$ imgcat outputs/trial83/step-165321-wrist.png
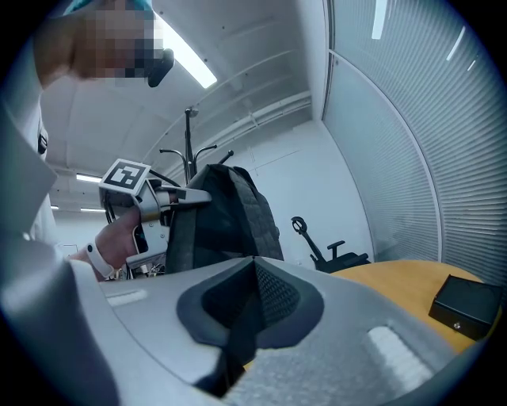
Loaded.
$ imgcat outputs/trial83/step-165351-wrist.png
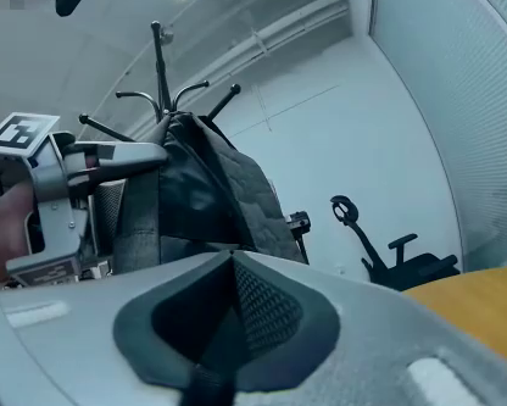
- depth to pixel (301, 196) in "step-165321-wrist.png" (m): 1.722
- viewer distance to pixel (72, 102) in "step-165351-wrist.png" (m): 1.870
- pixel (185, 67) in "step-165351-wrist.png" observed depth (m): 1.913
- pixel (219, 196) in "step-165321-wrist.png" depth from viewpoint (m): 0.257
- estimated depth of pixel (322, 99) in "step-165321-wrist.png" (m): 1.103
